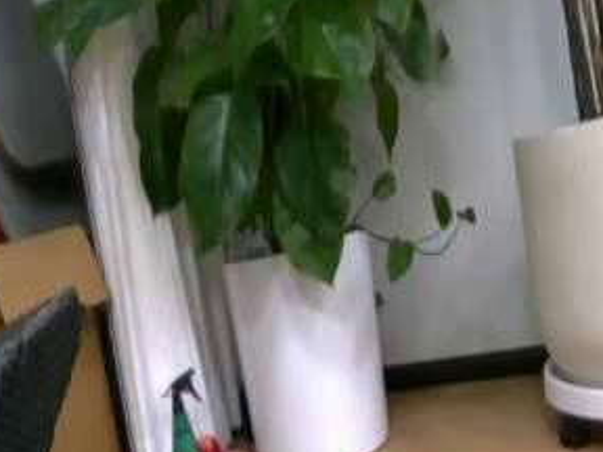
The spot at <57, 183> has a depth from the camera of 2045 mm.
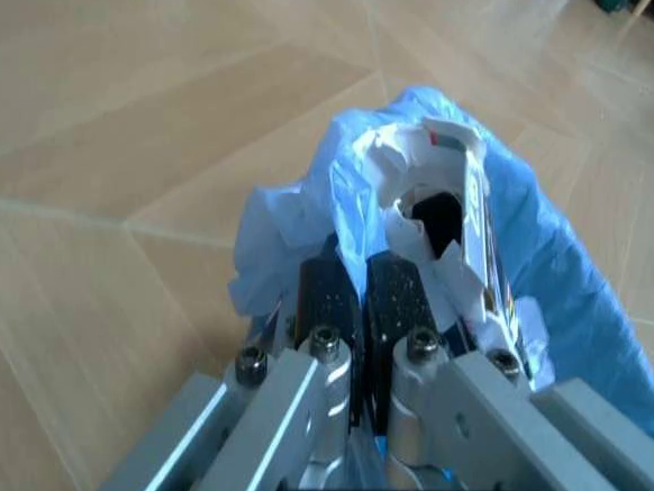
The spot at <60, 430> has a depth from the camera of 322 mm.
